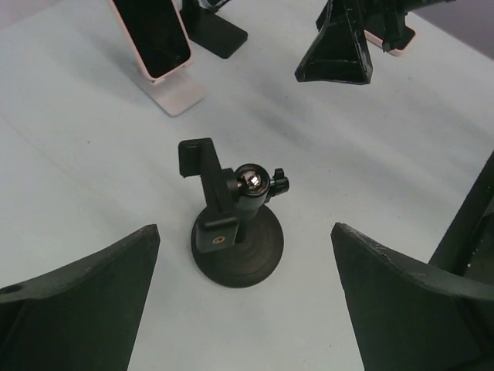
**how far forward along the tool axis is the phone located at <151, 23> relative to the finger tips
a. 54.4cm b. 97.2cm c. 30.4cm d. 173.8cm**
c

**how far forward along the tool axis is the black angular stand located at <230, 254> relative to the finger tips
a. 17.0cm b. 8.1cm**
b

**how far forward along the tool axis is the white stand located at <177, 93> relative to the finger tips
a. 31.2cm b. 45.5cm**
a

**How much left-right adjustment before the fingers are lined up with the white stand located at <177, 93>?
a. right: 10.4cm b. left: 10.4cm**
b

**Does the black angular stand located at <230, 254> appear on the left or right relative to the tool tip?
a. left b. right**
a

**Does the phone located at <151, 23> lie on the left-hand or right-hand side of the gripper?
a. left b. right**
a

